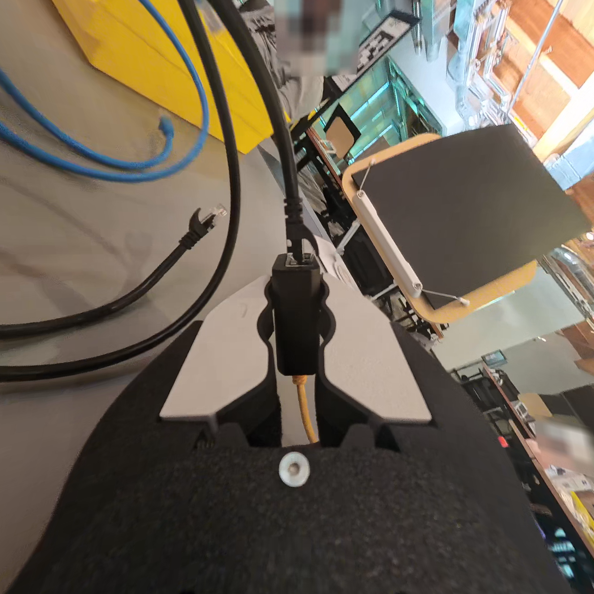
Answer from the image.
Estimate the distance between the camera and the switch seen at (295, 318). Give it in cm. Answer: Maybe 11.2cm.
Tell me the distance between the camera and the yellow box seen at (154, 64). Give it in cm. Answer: I'd estimate 26.4cm.
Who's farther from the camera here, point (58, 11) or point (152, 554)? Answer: Point (58, 11), it's more distant.
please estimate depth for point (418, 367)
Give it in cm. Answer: Depth: 7.6cm.
